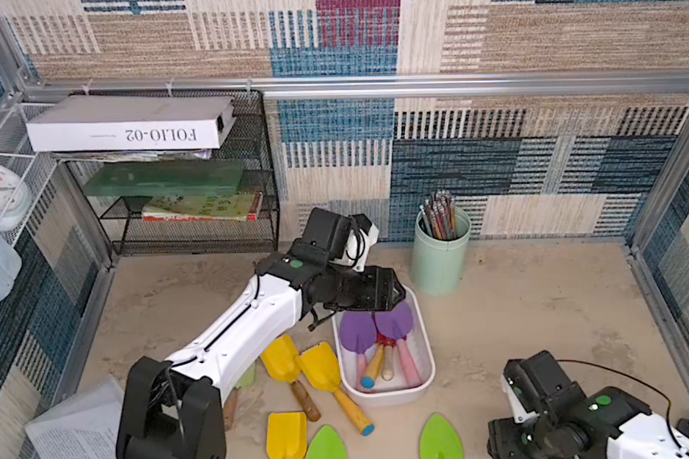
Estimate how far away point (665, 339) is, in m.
1.084
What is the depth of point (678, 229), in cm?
112.7
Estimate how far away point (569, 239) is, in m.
1.272
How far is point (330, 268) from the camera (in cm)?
77.4
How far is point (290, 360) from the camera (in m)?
1.026
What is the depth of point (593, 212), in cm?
121.6
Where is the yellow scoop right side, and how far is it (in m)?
(368, 381), 0.957 m
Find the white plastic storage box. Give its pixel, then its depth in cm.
(425, 363), 100.5 cm
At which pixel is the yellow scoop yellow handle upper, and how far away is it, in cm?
(321, 366), 102.8 cm
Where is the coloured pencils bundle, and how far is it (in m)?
(438, 210), 1.047 m
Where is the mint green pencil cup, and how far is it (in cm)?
(437, 262), 108.0 cm
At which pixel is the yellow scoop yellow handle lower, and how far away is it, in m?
(286, 434), 0.934 m
